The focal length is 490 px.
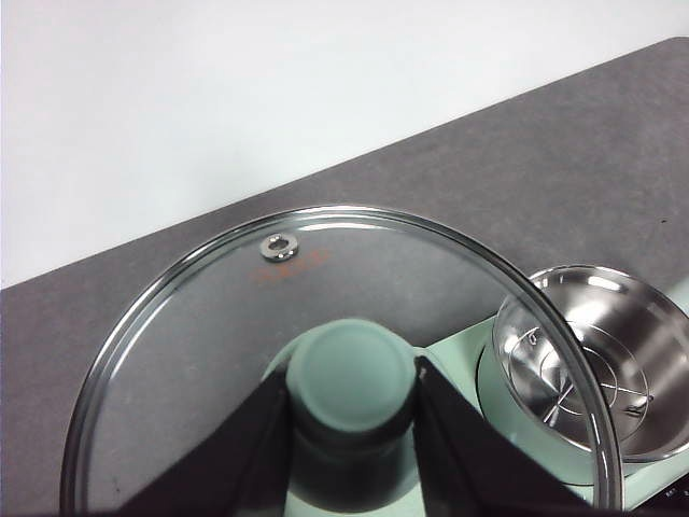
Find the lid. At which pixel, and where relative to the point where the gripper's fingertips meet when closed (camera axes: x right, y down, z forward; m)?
(324, 357), offset (-0.007, -0.008, -0.015)

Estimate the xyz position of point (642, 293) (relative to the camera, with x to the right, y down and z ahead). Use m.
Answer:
(0.237, 0.028, 0.403)

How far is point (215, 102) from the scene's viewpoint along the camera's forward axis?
20.97 inches

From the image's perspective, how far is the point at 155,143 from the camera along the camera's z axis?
0.54 metres

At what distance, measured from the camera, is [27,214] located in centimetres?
52.8

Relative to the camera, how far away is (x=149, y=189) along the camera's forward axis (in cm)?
57.6

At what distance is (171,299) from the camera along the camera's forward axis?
0.16m

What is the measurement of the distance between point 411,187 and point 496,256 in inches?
19.42

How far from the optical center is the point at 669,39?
840mm

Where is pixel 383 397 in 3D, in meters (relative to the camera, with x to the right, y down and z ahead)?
(0.007, 0.030, 0.104)

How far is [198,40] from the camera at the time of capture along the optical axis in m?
0.48

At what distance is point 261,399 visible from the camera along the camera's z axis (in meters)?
0.10

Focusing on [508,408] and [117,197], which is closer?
[508,408]

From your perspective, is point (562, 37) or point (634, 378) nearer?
point (634, 378)

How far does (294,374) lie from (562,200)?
61.3 centimetres

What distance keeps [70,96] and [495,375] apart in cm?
45.3

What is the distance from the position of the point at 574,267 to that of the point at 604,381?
0.337ft

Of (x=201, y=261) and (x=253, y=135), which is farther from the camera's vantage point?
(x=253, y=135)
